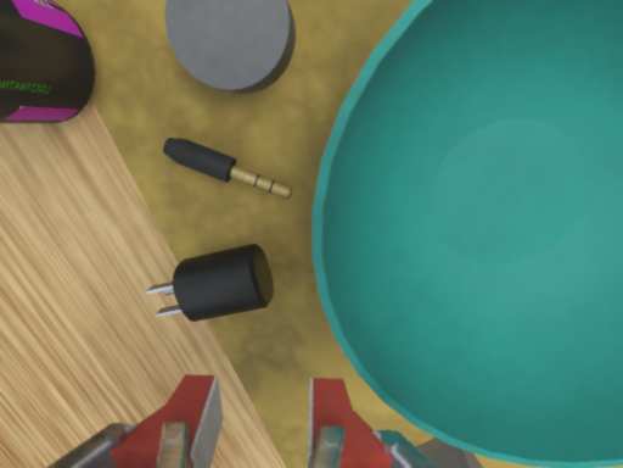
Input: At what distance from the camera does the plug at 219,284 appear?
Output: 16.0 centimeters.
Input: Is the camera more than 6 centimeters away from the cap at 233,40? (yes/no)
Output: Yes.
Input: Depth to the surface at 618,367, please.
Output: 14.5 centimeters.
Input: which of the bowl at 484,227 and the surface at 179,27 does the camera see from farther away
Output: The bowl at 484,227.
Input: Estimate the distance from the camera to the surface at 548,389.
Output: 14.8 centimeters.
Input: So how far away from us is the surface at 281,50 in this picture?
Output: 13.5 centimeters.
